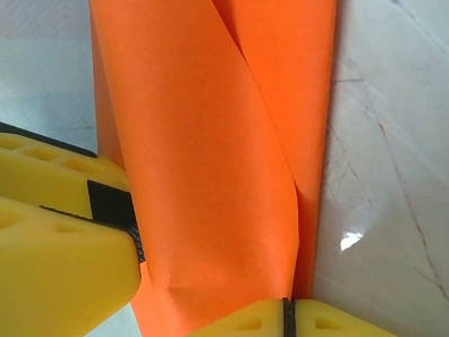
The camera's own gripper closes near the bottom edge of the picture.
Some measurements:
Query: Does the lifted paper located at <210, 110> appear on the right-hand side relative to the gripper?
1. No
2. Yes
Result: 1
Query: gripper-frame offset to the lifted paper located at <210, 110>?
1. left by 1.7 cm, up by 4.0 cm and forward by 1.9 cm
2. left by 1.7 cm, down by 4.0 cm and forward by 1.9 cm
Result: 1
